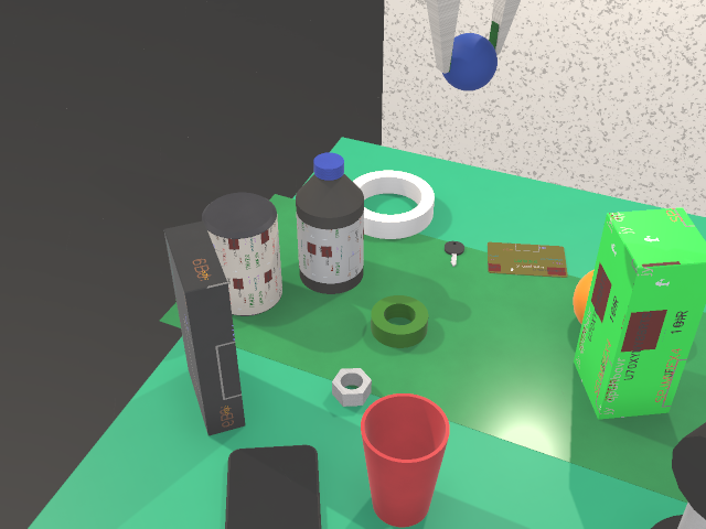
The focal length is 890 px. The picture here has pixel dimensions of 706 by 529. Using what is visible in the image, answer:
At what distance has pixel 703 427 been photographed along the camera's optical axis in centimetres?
57.8

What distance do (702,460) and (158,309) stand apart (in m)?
1.46

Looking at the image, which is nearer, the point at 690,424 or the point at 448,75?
the point at 448,75

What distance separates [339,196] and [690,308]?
0.34 m

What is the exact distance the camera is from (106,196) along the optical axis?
219.5 cm

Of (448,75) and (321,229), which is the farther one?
(321,229)

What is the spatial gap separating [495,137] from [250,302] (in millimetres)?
559

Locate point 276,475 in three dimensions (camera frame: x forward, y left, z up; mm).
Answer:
(759, 65, -180)

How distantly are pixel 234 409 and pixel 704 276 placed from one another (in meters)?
0.41

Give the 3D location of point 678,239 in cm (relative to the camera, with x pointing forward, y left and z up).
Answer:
(72.6, -26.5, 2.0)

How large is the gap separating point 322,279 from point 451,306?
0.14 meters

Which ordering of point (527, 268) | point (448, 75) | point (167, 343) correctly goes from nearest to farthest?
point (448, 75) < point (527, 268) < point (167, 343)

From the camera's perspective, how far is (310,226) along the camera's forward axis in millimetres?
897

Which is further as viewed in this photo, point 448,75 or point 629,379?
point 629,379

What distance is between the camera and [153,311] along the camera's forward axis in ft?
6.16

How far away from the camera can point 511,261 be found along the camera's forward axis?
988 mm

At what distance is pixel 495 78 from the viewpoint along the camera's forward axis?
1252 millimetres

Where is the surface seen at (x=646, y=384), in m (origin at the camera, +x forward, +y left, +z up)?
(0.790, -0.261, -0.106)

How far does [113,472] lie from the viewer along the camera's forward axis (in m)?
0.77

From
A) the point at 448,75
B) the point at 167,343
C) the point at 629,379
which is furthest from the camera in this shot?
the point at 167,343

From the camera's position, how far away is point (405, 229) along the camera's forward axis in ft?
3.33

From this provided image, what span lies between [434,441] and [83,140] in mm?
1915

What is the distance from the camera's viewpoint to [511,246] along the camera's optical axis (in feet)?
3.31
